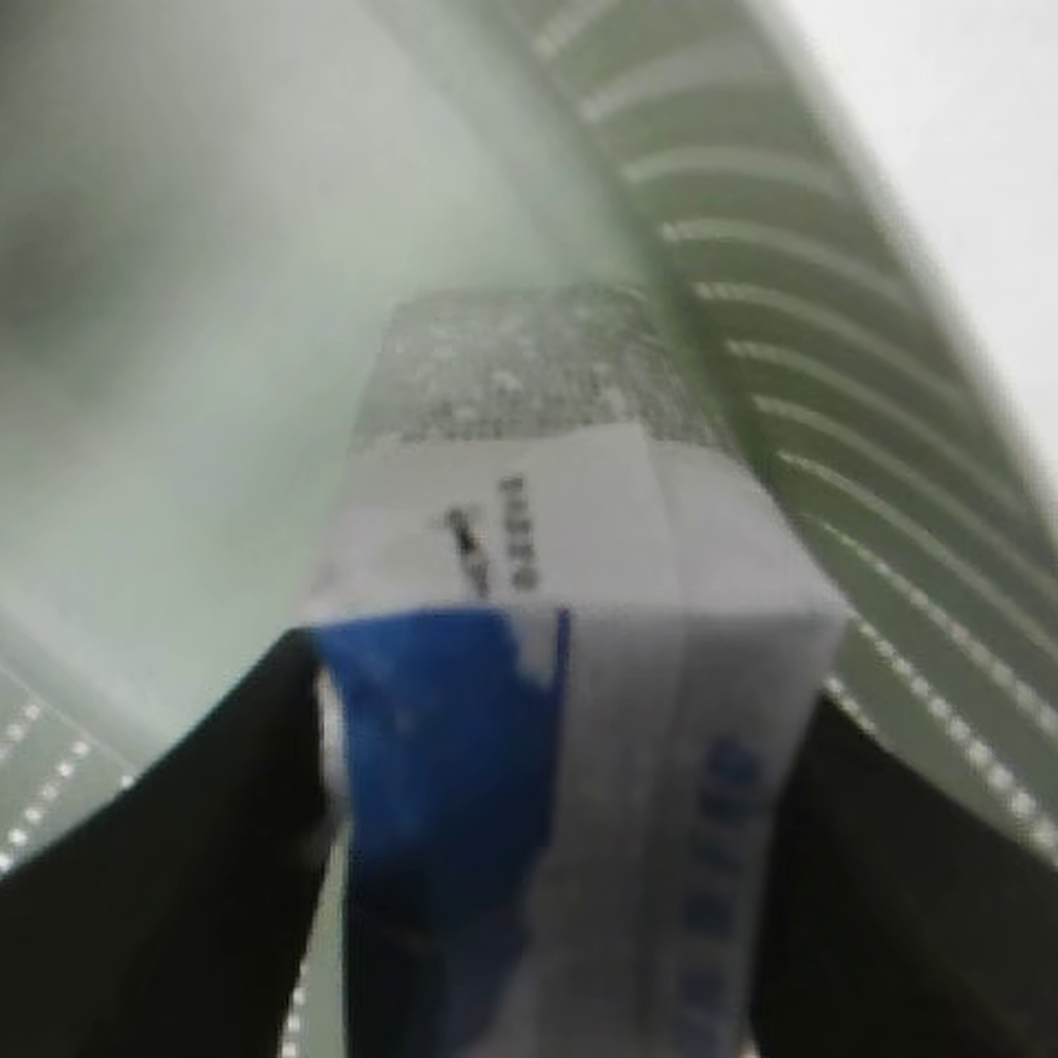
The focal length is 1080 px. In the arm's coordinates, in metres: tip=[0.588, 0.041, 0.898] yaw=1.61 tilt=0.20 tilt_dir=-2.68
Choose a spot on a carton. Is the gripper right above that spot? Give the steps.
Carton: pixel (545, 662)
Spot straight below the gripper: (516, 715)
Offset right in the picture ≈ 0.005 m
Offset up in the picture ≈ 0.020 m
Picture right, in the arm's axes = (cos(yaw), sin(yaw)) = (cos(1.61), sin(1.61)) = (-0.039, 0.999)
Picture up, in the arm's axes = (-sin(yaw), cos(yaw)) = (-0.999, -0.039)
Move = offset right × picture right + offset up × picture up = 0.005 × (-0.039, 0.999) + 0.020 × (-0.999, -0.039) = (-0.020, 0.004) m
Goal = tip + move = (0.588, 0.041) + (-0.020, 0.004) = (0.568, 0.045) m
Length of the move = √((-0.020)² + 0.004²) = 0.02040 m
Lined up (within 0.02 m)? 0.02040 ≥ 0.02, so no
